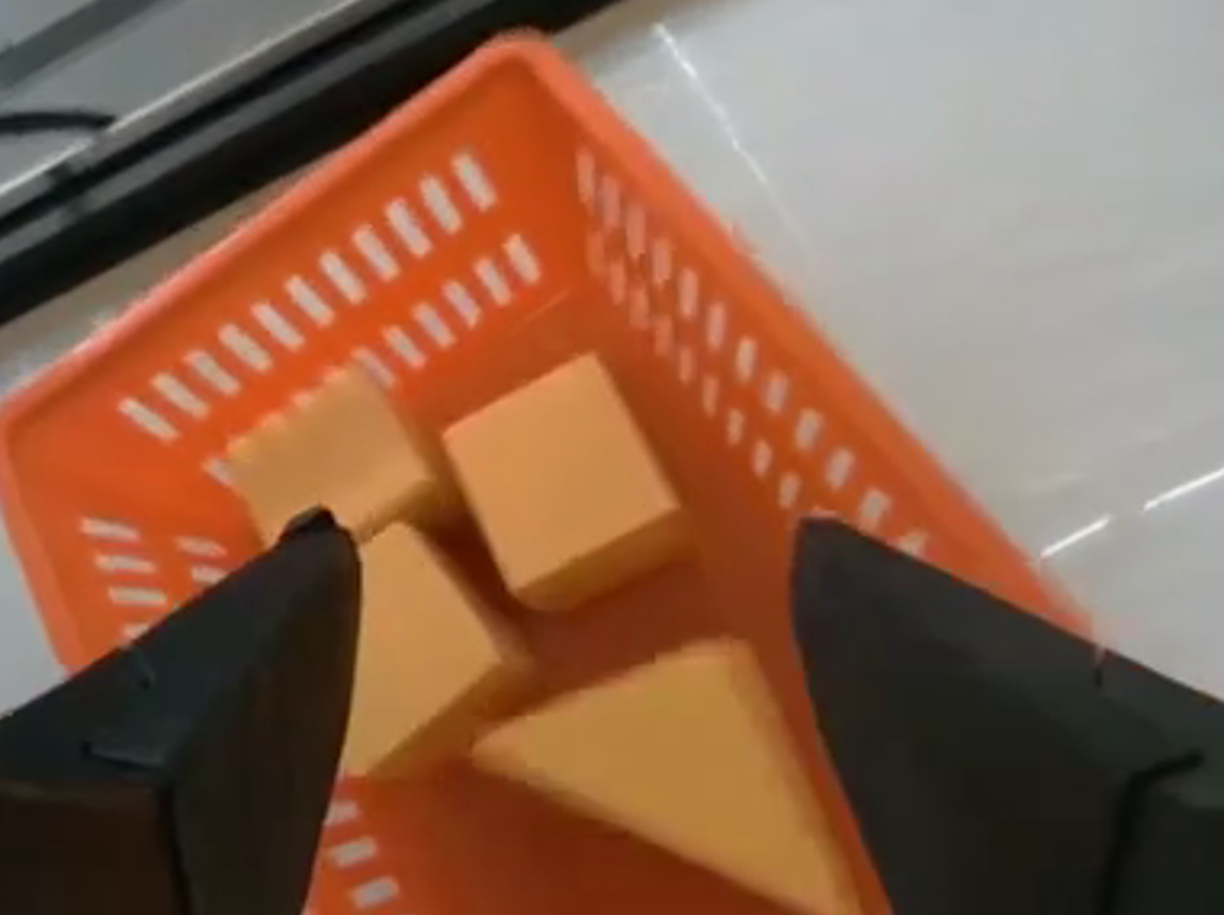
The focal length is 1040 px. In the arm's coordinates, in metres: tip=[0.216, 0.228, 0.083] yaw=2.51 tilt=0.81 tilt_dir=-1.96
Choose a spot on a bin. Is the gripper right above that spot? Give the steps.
Bin: at (136, 486)
Spot straight below the gripper: (639, 644)
Offset right in the picture: about -0.089 m
Offset up in the picture: about 0.033 m
Picture right, in the arm's axes = (cos(yaw), sin(yaw)) = (cos(2.51), sin(2.51)) = (-0.807, 0.590)
Picture up, in the arm's axes = (-sin(yaw), cos(yaw)) = (-0.590, -0.807)
Move = offset right * picture right + offset up * picture up = -0.089 * (-0.807, 0.590) + 0.033 * (-0.590, -0.807) = (0.052, -0.079) m
New position = tip + move = (0.216, 0.228) + (0.052, -0.079) = (0.268, 0.149) m
Distance to move = sqrt(0.052^2 + (-0.079)^2) = 0.095 m
Lined up (within 0.02 m)? 0.095 >= 0.02, so no
